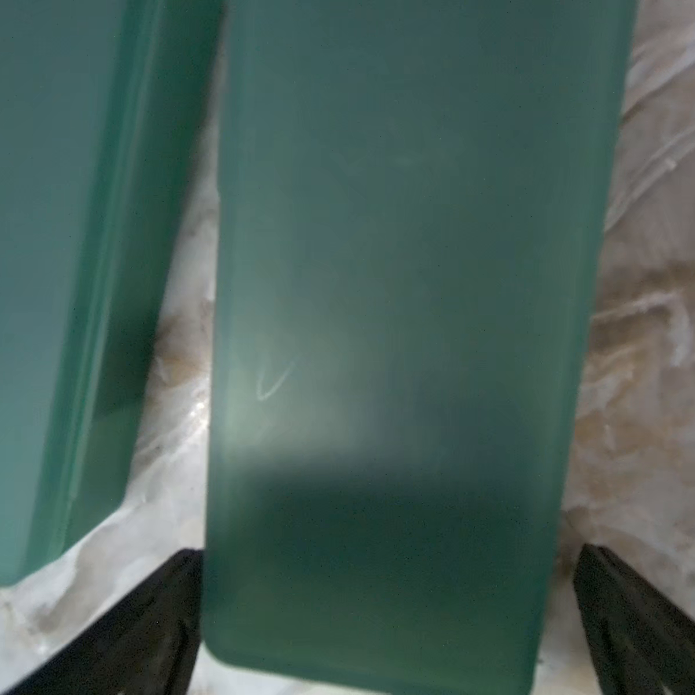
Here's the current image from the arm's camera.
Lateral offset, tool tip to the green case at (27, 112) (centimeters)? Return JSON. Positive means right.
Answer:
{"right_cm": -6.8}
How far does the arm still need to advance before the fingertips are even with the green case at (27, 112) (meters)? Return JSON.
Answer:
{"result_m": 0.019}
